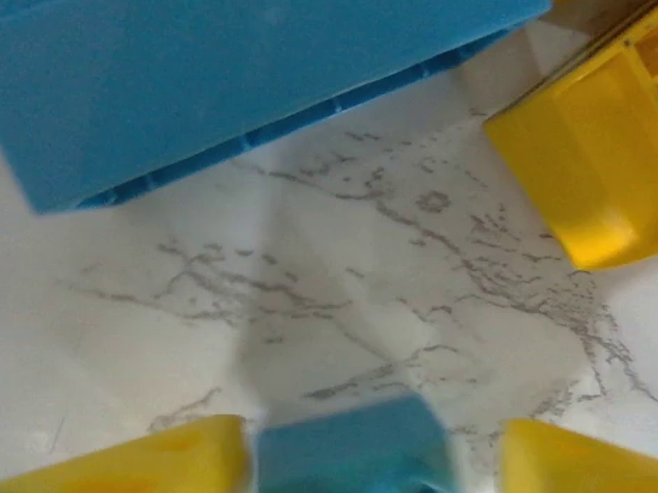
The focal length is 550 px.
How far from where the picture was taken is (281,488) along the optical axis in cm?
7.9

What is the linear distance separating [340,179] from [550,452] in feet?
0.177

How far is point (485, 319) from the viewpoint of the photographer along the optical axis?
101 mm

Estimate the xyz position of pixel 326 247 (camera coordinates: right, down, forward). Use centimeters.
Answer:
(0.0, 0.0, 9.6)

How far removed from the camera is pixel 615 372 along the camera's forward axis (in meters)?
0.105

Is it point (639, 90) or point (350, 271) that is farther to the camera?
point (350, 271)

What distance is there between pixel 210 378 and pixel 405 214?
0.146ft

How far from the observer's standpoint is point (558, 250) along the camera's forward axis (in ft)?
0.331

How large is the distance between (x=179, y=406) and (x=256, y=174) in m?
0.042

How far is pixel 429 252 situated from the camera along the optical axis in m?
0.098

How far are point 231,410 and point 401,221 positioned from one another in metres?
0.045

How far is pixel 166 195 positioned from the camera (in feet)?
0.302

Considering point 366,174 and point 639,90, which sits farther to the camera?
point 366,174

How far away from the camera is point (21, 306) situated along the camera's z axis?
9.1 cm

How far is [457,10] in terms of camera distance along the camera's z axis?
6.3 cm

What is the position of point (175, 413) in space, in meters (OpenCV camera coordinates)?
(-0.027, 0.029, 0.096)

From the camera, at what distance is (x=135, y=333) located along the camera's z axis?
94mm

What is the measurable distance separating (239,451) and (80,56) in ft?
0.207

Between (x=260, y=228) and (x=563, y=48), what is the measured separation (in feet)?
0.203

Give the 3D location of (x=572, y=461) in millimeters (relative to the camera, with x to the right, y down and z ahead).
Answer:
(33, 29, 71)

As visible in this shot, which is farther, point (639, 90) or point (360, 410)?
point (360, 410)
